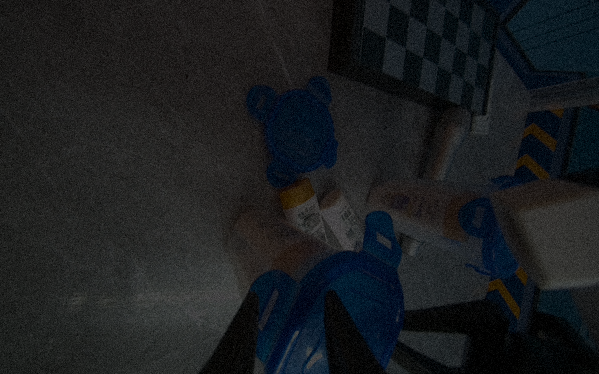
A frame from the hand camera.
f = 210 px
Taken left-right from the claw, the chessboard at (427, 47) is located 17.7cm right.
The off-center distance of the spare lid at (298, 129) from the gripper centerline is 0.7cm right.
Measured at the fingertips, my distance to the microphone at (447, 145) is 35.6cm.
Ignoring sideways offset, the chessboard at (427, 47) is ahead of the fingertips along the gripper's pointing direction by 25.9cm.
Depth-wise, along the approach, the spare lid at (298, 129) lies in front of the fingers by 17.0cm.
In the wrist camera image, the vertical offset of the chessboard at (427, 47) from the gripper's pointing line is 11.3cm up.
